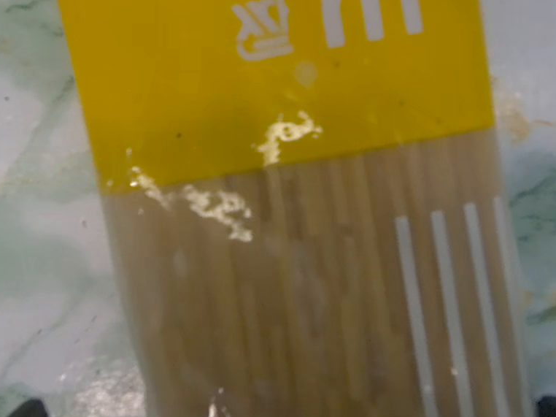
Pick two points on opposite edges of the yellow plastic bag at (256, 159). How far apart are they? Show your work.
Physical size ≈ 6.6 cm
Opposite edges: (101, 181), (493, 126)
Size in pixels = sqrt((493 - 101)^2 + (181 - 126)^2) = 396 px
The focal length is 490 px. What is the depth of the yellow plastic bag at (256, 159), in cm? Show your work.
Depth = focal length * physical size / size in pixels = 490 * 6.6 / 396 = 8.2 cm
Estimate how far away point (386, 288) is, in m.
0.078
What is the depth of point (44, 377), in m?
0.124
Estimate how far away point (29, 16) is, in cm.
11.8
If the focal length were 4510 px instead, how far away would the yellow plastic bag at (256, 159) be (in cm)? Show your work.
Depth = focal length * physical size / size in pixels = 4510 * 6.6 / 396 = 75.2 cm
